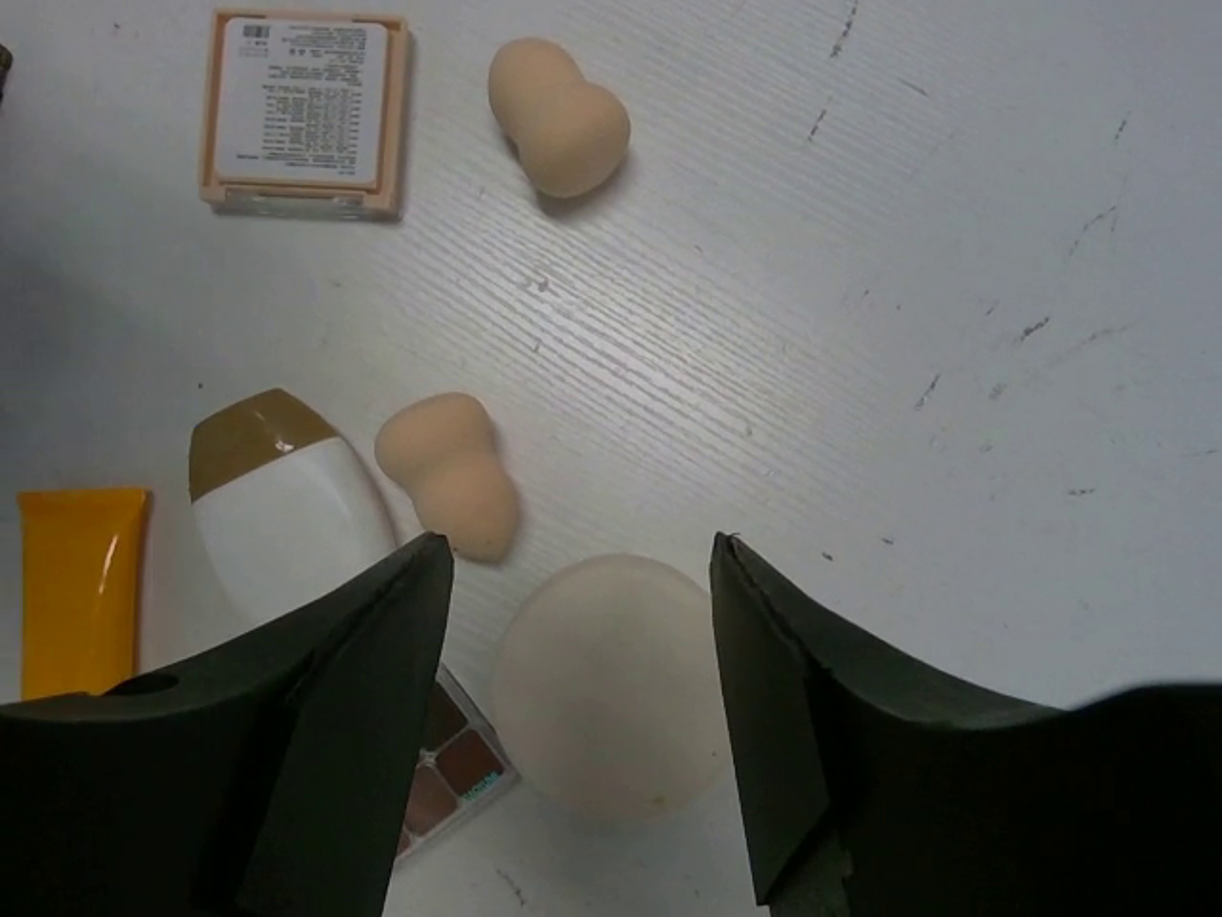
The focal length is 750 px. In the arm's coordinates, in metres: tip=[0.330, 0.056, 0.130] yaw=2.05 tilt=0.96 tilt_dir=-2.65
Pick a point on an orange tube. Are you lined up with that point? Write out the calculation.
Orange tube: at (83, 535)
Where the gripper would land, going straight down: (599, 539)
Offset right in the picture ≈ -0.181 m
Offset up in the picture ≈ 0.001 m
Picture right, in the arm's axes = (cos(yaw), sin(yaw)) = (cos(2.05), sin(2.05)) = (-0.461, 0.887)
Picture up, in the arm's axes = (-sin(yaw), cos(yaw)) = (-0.887, -0.461)
Move = offset right * picture right + offset up * picture up = -0.181 * (-0.461, 0.887) + 0.001 * (-0.887, -0.461) = (0.083, -0.161) m
Target = tip + move = (0.330, 0.056) + (0.083, -0.161) = (0.413, -0.105) m
Length of the move = sqrt(0.083^2 + (-0.161)^2) = 0.181 m
Lined up (within 0.02 m)? 0.181 >= 0.02, so no
